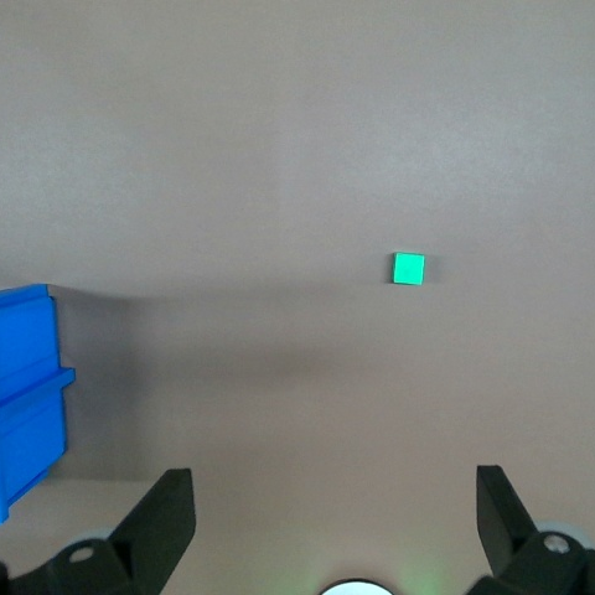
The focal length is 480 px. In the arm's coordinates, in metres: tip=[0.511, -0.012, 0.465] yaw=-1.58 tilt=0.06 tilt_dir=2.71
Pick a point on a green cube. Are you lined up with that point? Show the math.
Green cube: pixel (409, 265)
Spot straight below the gripper: (364, 283)
Offset right in the image ≈ 0.057 m
Offset up in the image ≈ 0.026 m
Image right, in the arm's axes = (cos(yaw), sin(yaw)) = (cos(-1.58), sin(-1.58)) = (-0.009, -1.000)
Image up, in the arm's axes = (-sin(yaw), cos(yaw)) = (1.000, -0.009)
Move = offset right × image right + offset up × image up = 0.057 × (-0.009, -1.000) + 0.026 × (1.000, -0.009) = (0.025, -0.057) m
Target = tip + move = (0.511, -0.012) + (0.025, -0.057) = (0.536, -0.069) m
Distance to move = √(0.025² + (-0.057)²) = 0.062 m
Lined up (within 0.02 m)? 0.062 ≥ 0.02, so no
